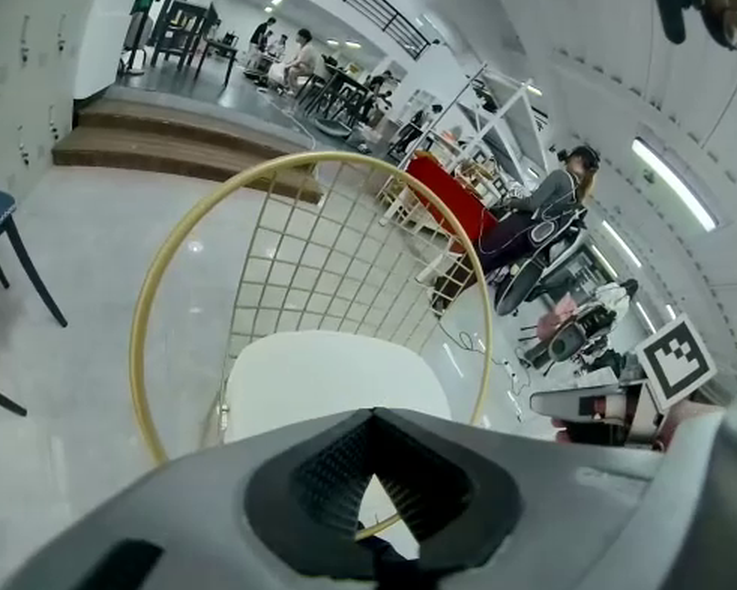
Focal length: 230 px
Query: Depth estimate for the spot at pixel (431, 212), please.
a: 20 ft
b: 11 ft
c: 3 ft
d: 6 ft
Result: d
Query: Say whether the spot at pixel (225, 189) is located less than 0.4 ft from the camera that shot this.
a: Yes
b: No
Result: b
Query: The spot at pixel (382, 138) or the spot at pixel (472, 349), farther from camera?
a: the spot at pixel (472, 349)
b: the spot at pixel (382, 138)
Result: b
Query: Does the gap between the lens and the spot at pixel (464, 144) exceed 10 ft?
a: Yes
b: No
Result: b
